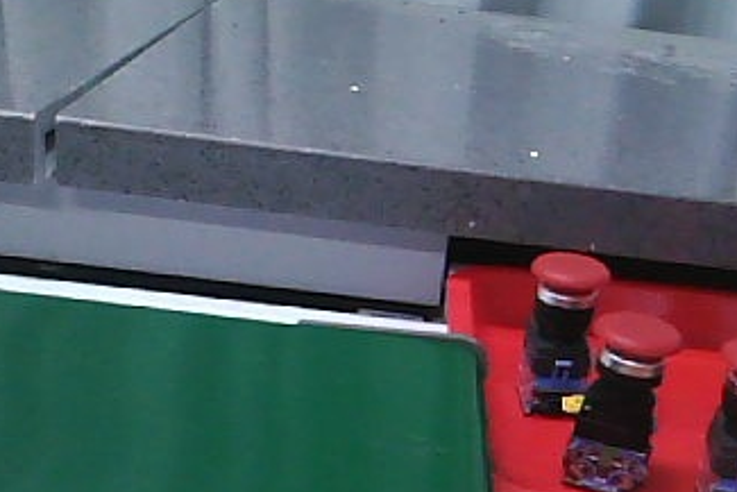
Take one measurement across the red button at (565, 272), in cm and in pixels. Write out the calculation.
Real span ≈ 3.7 cm
Edge pixels: (531, 268), (609, 278)
Span in the image = √((609 − 531)² + (278 − 268)²) = 79 px
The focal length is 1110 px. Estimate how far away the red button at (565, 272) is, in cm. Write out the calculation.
Distance = focal length × real span / span in the image = 1110 × 3.7 / 79 = 52.0 cm
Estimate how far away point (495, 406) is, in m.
0.558
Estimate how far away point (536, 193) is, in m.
0.607
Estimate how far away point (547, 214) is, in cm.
61.3
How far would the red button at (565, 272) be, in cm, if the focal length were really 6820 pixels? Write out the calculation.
Distance = focal length × real span / span in the image = 6820 × 3.7 / 79 = 319.4 cm
